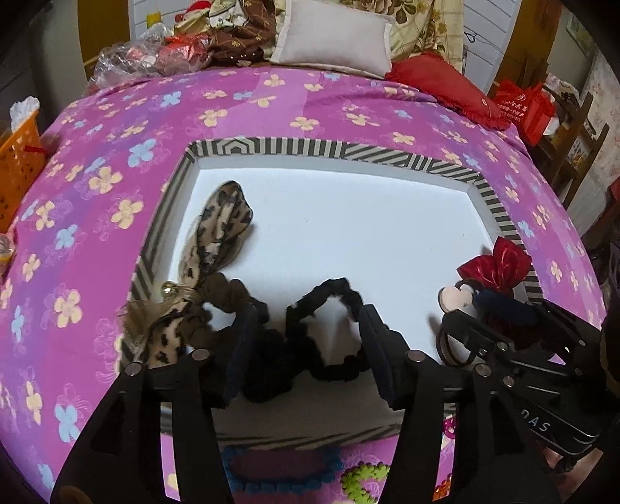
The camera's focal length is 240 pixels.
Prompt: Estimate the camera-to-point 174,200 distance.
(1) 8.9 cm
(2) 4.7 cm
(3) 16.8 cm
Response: (3) 16.8 cm

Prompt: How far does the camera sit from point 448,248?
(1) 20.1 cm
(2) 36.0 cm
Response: (1) 20.1 cm

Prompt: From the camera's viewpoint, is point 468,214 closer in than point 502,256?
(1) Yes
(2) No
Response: (2) No

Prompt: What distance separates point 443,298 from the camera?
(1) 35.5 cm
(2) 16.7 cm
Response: (2) 16.7 cm

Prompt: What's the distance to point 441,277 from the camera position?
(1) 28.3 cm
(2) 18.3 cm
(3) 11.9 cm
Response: (2) 18.3 cm

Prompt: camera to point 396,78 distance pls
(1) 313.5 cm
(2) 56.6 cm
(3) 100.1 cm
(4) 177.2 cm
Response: (2) 56.6 cm

